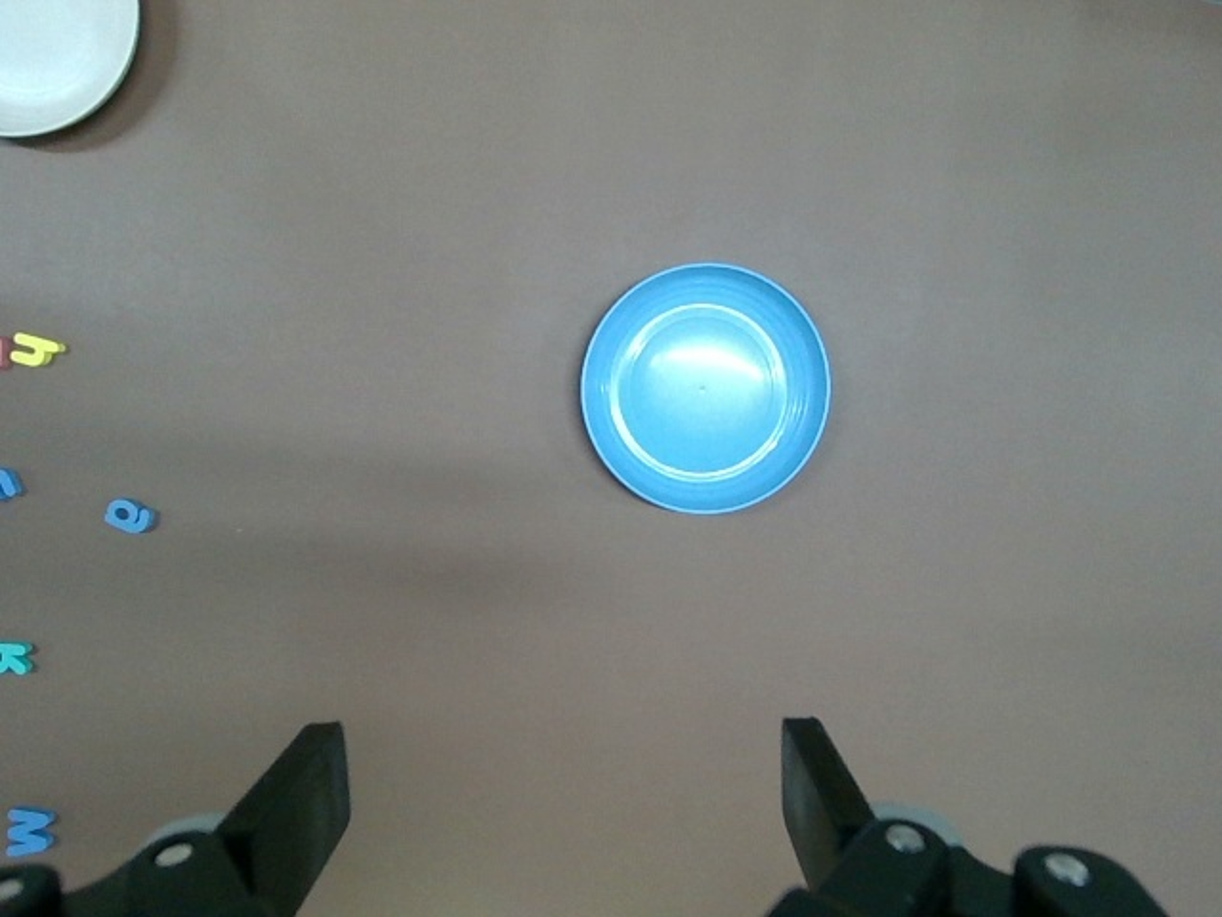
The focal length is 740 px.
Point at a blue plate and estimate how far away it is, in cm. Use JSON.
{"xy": [707, 377], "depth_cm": 59.9}
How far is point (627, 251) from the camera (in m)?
0.593
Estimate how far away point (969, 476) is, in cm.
62.2
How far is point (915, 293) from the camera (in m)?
0.606
